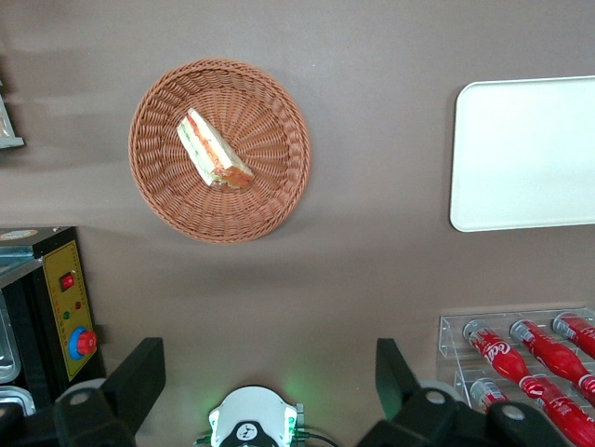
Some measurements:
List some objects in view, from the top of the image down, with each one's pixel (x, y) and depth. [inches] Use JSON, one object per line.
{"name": "brown wicker basket", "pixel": [256, 115], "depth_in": 23.8}
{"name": "white tray", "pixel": [524, 150], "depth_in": 25.5}
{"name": "wrapped sandwich", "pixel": [217, 163], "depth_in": 20.3}
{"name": "red soda bottle", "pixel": [571, 326], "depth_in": 28.1}
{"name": "black and yellow machine", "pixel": [48, 345], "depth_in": 22.8}
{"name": "red soda bottle", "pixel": [559, 358], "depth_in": 25.2}
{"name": "red soda bottle", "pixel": [506, 360], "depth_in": 24.6}
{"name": "clear plastic bin", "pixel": [459, 365], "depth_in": 29.1}
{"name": "red soda bottle", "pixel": [484, 392], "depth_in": 26.0}
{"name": "red soda bottle", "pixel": [571, 420], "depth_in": 21.2}

